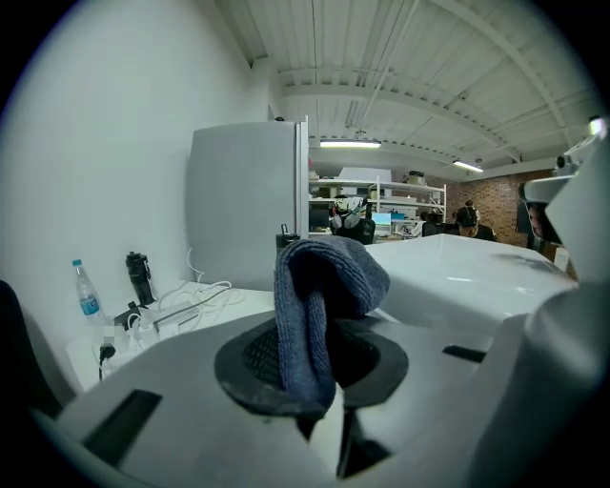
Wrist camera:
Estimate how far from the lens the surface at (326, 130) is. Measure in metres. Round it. In camera coordinates, the surface at (326, 130) has a depth of 2.6 metres.
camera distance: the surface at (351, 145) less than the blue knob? I don't see the blue knob anywhere in the frame.
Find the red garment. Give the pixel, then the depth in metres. I don't see any red garment in this image.
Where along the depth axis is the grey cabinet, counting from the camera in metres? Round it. The distance between the lens and the grey cabinet is 0.6 metres.
